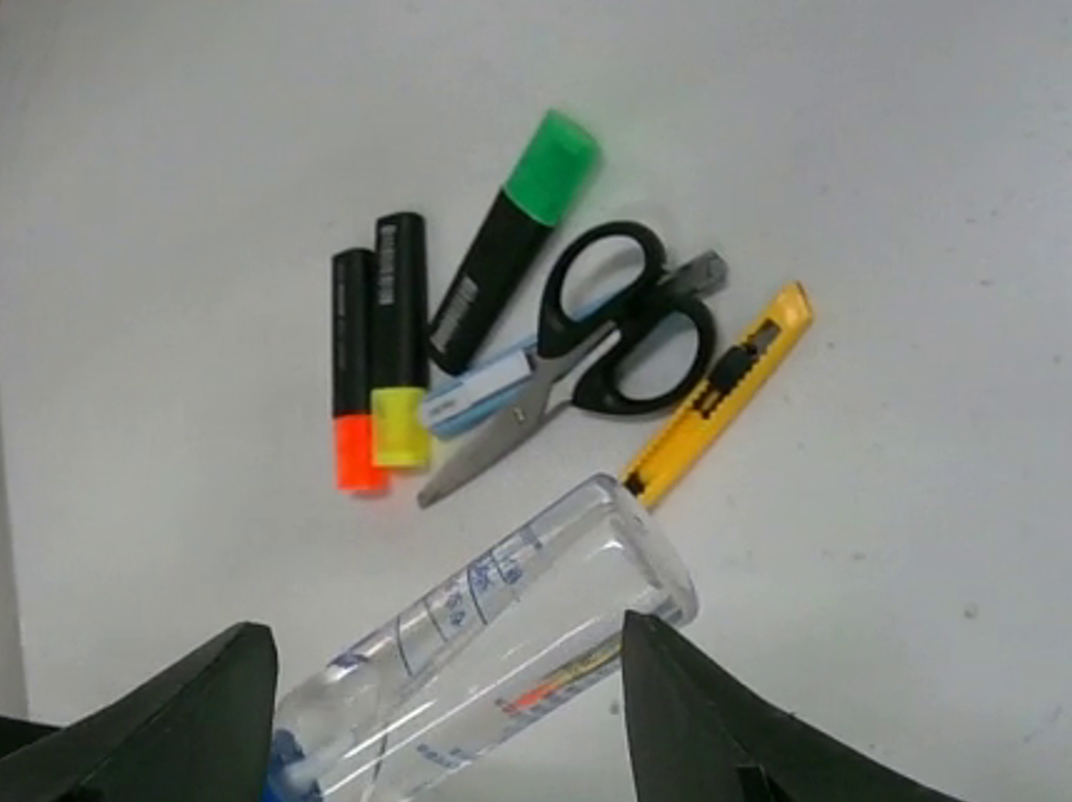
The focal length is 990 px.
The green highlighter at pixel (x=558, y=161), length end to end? 104 millimetres
